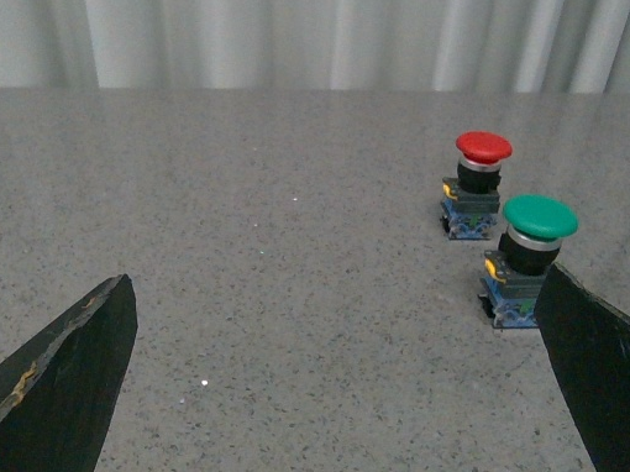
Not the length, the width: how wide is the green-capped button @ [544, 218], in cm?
Something like 4 centimeters.
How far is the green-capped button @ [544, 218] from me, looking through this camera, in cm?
The camera is 26 centimeters from the green-capped button @ [544, 218].
